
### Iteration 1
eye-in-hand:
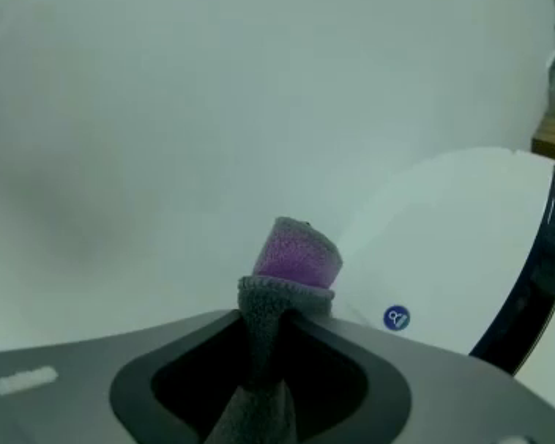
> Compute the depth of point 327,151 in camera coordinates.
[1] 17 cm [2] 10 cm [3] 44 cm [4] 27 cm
4
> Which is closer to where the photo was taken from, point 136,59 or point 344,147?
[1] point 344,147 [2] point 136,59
2
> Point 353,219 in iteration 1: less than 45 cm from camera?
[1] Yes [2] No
1
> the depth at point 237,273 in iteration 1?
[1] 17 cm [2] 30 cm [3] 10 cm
2

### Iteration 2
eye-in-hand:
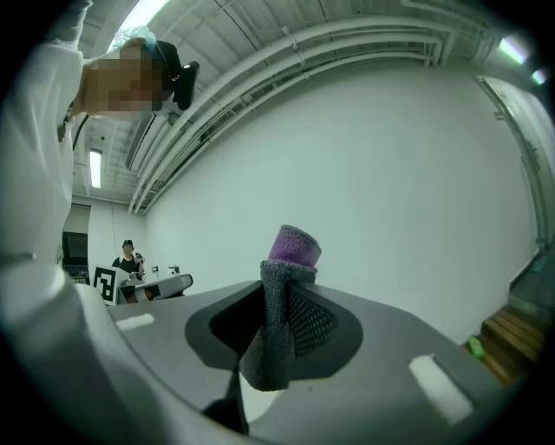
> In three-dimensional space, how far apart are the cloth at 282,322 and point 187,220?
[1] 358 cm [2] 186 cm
2
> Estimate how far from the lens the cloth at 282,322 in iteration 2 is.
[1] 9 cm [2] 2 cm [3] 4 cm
1
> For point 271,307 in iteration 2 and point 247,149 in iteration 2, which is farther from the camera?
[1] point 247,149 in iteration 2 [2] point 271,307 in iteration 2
1
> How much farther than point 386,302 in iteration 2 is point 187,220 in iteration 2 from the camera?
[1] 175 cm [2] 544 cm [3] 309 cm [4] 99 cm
4
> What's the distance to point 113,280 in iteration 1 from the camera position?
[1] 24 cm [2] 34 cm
1
